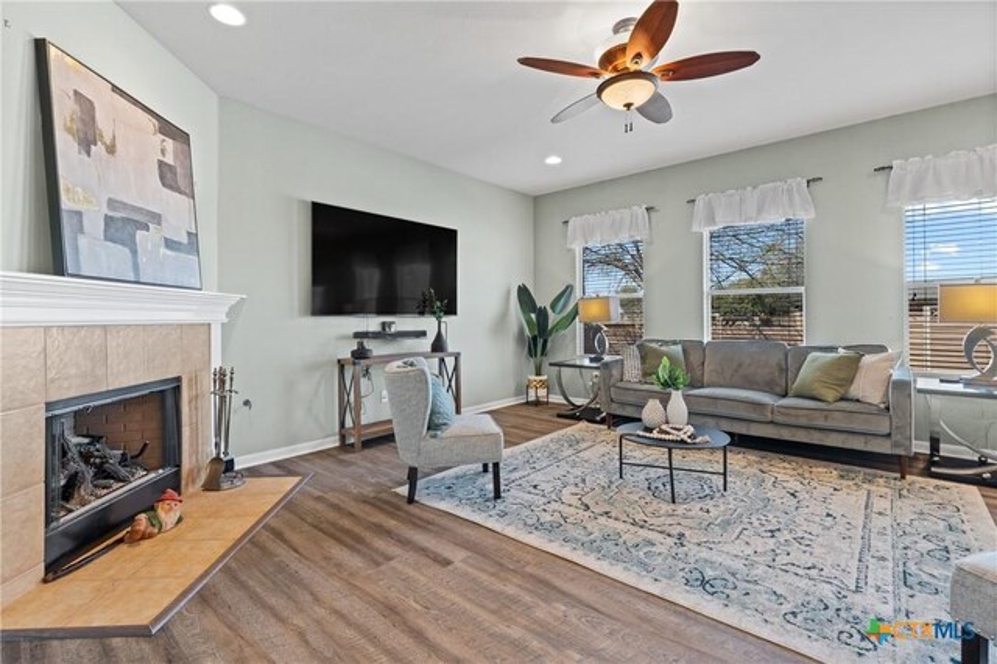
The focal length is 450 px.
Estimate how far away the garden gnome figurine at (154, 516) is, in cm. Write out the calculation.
Edges: (126, 543), (180, 495)
True span ≈ 36.1 cm
Span in pixels = √((180 - 126)² + (543 - 495)²) = 72 px
Depth = focal length × true span / span in pixels = 450 × 36.1 / 72 = 225.6 cm
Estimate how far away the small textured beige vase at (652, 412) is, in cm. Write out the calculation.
Edges: (653, 398), (653, 429)
True span ≈ 20.8 cm
Span in pixels = 429 - 398 = 31 px
Depth = focal length × true span / span in pixels = 450 × 20.8 / 31 = 301.9 cm
